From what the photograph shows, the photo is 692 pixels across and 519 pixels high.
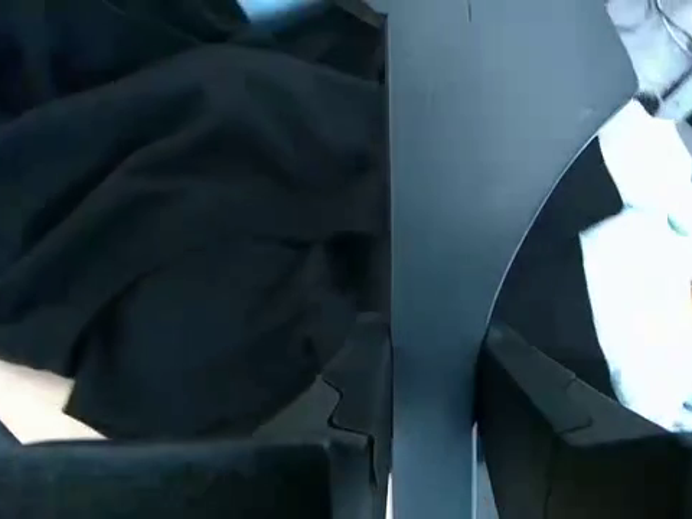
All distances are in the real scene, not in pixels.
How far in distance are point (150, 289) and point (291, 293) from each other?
0.070 m

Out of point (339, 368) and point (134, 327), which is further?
point (134, 327)

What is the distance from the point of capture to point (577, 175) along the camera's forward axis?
0.323m

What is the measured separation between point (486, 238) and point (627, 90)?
0.125ft

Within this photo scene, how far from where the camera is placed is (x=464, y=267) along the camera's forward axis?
0.284 ft

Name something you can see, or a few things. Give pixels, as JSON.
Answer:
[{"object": "dark hanger", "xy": [427, 216]}]

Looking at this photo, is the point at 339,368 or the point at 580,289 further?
the point at 580,289

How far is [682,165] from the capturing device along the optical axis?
372 mm

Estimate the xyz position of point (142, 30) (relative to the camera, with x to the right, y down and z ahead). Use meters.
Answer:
(-0.113, -0.127, 0.269)

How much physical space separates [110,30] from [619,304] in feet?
1.161

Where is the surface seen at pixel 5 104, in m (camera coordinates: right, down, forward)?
(-0.183, -0.084, 0.266)

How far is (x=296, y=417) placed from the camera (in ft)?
0.203

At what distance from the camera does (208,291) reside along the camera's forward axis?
245 mm

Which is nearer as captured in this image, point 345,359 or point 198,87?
point 345,359

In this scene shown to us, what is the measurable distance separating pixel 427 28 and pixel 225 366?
20.5 centimetres

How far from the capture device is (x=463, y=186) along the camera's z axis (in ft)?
0.277

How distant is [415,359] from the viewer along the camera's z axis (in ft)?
0.288

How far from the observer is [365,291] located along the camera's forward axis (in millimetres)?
267
